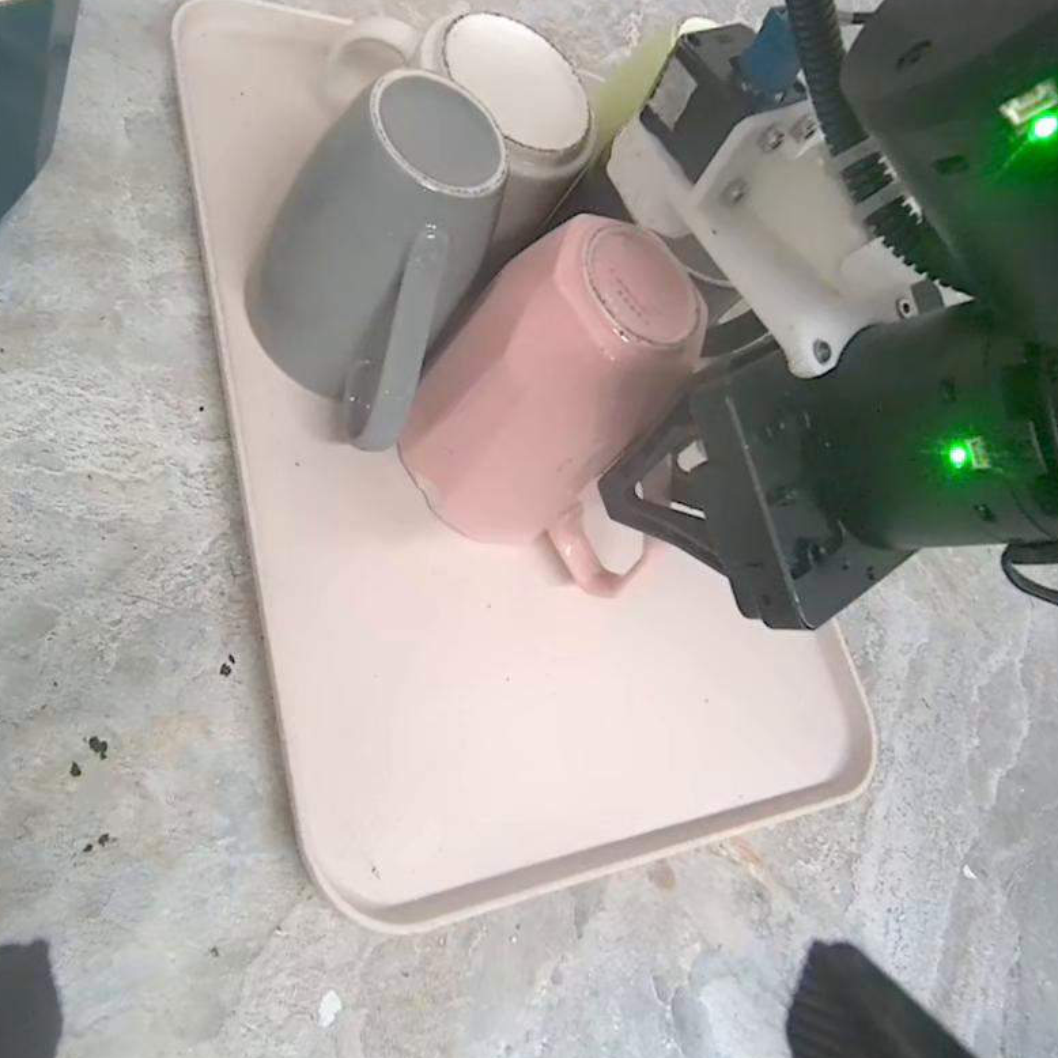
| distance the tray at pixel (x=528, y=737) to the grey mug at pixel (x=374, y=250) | 17.6 cm. |
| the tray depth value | 34.2 cm. |
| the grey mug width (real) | 7.3 cm. |
